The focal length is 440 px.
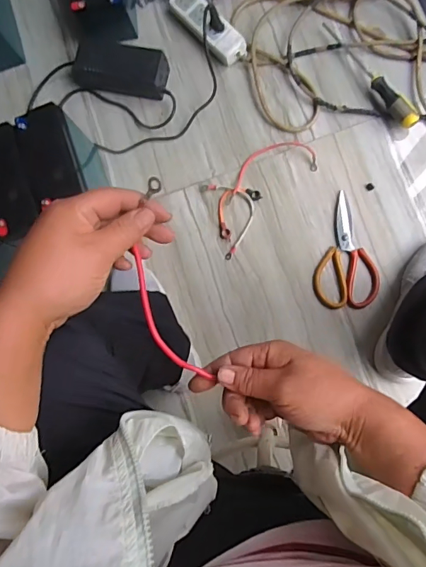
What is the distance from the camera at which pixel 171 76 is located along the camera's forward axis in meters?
0.869

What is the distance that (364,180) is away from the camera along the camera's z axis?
78.8 cm

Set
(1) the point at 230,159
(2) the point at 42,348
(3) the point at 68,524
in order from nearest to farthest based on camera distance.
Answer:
1. (3) the point at 68,524
2. (2) the point at 42,348
3. (1) the point at 230,159

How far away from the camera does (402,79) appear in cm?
79.9

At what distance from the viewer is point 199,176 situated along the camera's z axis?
2.720 ft

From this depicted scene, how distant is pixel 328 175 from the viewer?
79.7 centimetres

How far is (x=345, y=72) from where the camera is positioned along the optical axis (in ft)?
2.680

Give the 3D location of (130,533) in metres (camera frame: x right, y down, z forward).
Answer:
(-0.046, 0.140, 0.247)

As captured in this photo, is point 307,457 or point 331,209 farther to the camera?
point 331,209

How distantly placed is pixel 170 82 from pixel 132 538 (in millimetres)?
822

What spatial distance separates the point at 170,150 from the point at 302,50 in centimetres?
31.6

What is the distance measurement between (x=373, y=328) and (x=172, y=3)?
72.4 cm

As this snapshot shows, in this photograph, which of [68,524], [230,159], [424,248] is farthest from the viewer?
[230,159]

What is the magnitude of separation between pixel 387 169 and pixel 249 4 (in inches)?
16.81

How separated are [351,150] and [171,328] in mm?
461

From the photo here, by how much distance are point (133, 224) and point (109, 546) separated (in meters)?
0.207

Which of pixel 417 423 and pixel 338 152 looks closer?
pixel 417 423

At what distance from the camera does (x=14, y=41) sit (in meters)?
0.903

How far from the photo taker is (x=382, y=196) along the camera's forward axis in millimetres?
786

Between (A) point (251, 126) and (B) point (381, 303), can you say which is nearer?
(B) point (381, 303)

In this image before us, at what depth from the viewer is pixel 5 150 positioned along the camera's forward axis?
27.82 inches

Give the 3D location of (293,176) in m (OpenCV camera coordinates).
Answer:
(0.150, -0.197, 0.803)

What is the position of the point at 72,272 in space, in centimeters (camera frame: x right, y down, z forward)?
(-9.4, -0.7, 29.9)
